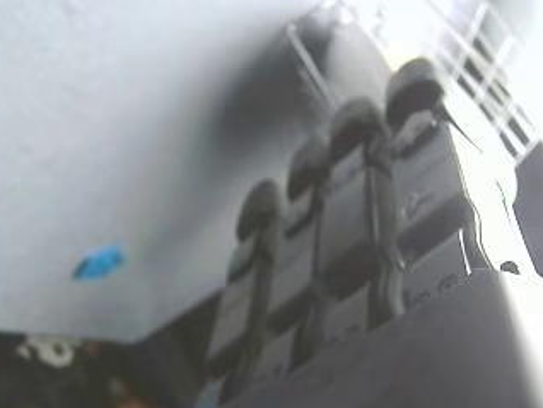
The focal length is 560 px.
pixel (69, 93) camera range:
35 centimetres.
viewer distance to pixel (537, 64):
62 centimetres.
depth reading for pixel (29, 164):
39 centimetres.
pixel (4, 151) distance from lens:
36 centimetres.
pixel (531, 12) depth estimate:
59 centimetres.
